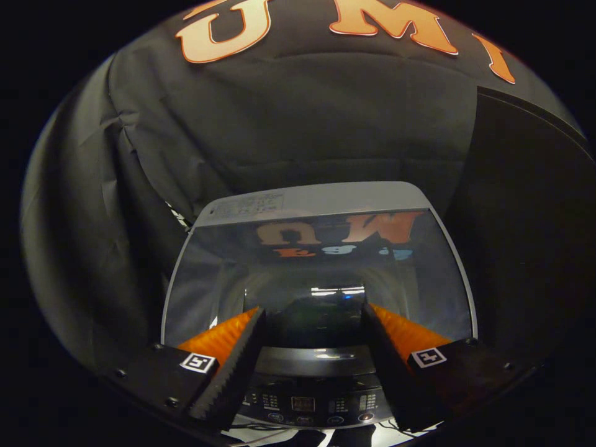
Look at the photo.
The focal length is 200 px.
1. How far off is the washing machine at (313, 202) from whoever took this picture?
Roughly 31.1 cm
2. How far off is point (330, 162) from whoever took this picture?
Roughly 61.0 cm
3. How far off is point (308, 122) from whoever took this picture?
Roughly 51.5 cm
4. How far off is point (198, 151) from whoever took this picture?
Roughly 62.4 cm
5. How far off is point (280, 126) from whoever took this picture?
Roughly 53.6 cm
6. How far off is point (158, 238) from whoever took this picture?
Roughly 67.8 cm
